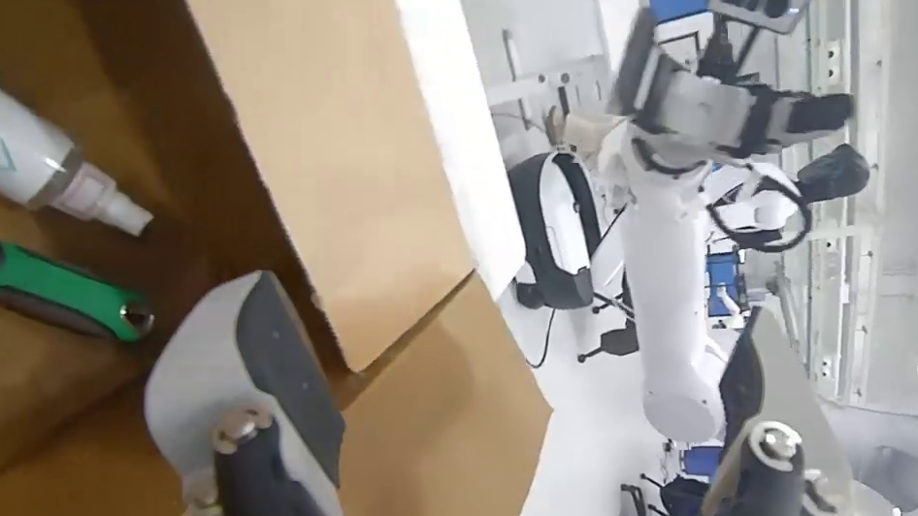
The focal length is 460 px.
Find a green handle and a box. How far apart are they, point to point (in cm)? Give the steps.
Green handle: pixel (43, 288), depth ≈ 20.1 cm
Box: pixel (263, 79), depth ≈ 17.3 cm
Difference across the image ≈ 14.5 cm
Depth difference = 20.1 - 17.3 = 2.8 cm
Distance = √(difference across the image² + depth difference²) = √(14.5² + 2.8²) = 14.8 cm
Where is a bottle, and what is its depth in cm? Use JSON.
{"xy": [51, 164], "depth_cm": 19.7}
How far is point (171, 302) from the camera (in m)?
0.274
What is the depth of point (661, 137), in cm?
34.9
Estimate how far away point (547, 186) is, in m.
2.027
